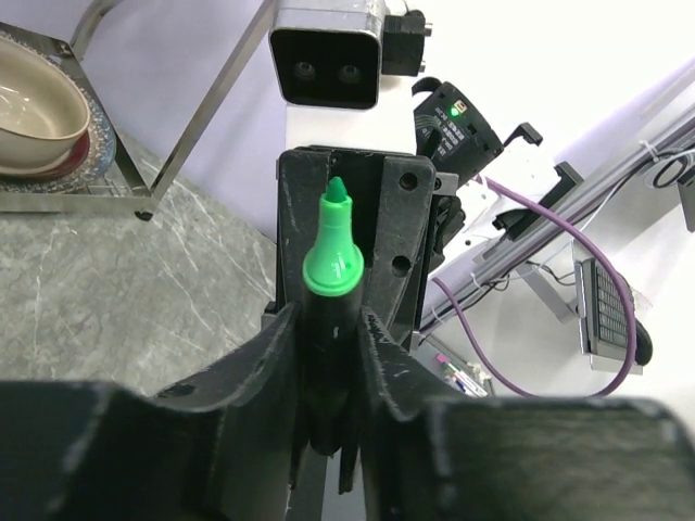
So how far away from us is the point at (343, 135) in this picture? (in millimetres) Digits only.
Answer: 186
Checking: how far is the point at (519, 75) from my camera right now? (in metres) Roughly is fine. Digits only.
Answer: 0.67
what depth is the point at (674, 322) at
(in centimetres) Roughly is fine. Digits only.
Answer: 98
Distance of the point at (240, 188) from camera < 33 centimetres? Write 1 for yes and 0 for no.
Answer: 0
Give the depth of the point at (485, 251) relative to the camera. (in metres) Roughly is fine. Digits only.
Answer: 0.84
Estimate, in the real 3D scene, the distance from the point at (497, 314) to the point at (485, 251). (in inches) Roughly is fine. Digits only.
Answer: 10
